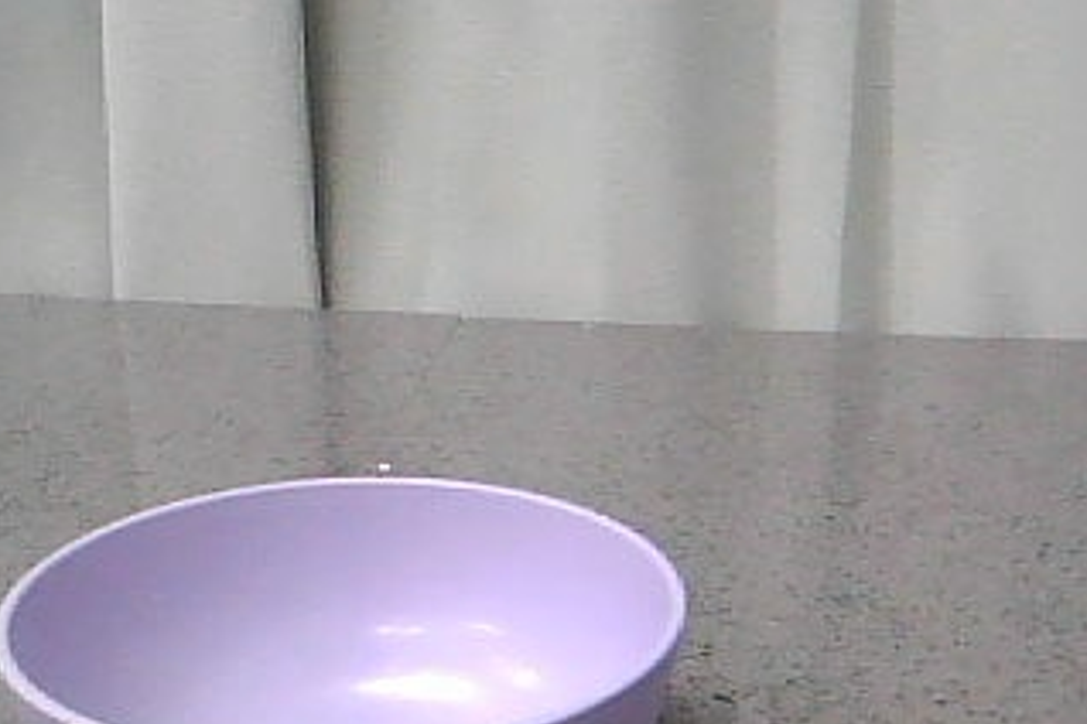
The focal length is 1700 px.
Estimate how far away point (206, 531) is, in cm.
38.0
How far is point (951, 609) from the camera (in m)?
0.48
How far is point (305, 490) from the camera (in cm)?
39.0
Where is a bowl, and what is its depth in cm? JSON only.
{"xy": [329, 701], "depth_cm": 38.1}
